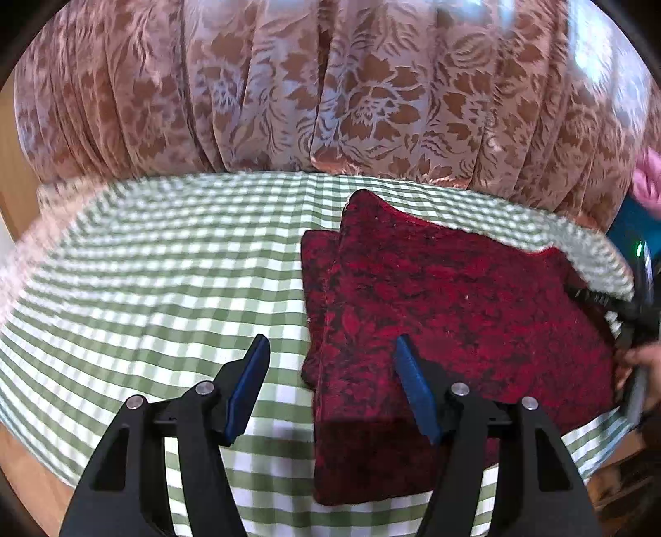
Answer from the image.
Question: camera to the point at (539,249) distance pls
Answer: 37.2 cm

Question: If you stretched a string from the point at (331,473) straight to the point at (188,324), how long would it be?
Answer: 18.7 cm

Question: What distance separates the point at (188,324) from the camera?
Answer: 21.4 cm

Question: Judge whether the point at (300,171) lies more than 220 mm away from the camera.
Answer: yes

